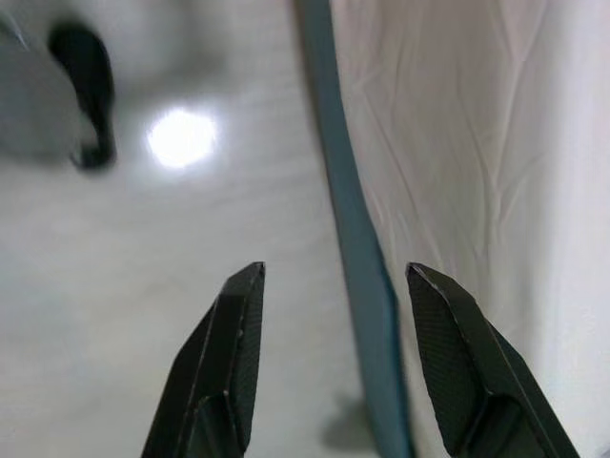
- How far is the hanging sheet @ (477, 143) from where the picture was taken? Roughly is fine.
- 11 inches.
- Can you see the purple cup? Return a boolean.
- False
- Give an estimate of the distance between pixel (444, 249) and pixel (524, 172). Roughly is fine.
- 4 inches.
